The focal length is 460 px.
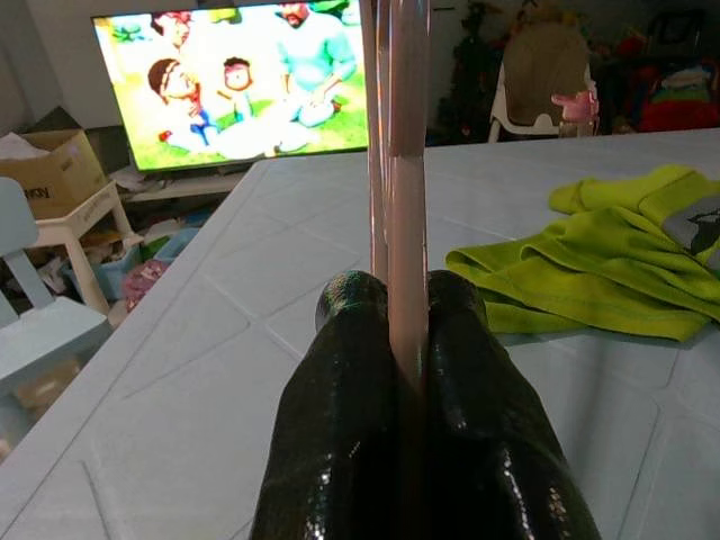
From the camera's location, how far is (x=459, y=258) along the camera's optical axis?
341 millimetres

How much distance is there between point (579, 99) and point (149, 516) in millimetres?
1162

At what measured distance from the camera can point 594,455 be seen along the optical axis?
7.23 inches

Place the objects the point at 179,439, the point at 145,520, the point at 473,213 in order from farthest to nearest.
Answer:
1. the point at 473,213
2. the point at 179,439
3. the point at 145,520

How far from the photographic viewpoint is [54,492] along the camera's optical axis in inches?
7.24

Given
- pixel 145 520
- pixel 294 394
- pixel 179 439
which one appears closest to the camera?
pixel 294 394

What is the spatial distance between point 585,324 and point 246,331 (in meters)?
0.199

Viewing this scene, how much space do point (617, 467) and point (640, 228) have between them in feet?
0.663

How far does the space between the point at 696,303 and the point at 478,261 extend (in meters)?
0.131

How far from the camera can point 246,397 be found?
228 millimetres

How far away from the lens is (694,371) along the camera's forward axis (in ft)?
0.732

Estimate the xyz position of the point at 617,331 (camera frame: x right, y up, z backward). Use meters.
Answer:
(0.140, -0.035, -0.251)

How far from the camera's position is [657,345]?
9.48 inches

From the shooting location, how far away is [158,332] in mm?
287

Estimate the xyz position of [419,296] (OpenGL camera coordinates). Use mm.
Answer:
(9, -4, -73)

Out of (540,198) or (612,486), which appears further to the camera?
(540,198)

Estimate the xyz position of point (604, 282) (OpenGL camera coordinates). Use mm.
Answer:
(149, -9, -281)

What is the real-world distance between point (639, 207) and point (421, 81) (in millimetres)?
323

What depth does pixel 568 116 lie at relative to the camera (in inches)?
42.55

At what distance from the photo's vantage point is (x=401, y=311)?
0.072m

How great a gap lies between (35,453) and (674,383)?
29.8cm

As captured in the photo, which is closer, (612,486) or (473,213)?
(612,486)

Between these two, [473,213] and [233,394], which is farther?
[473,213]
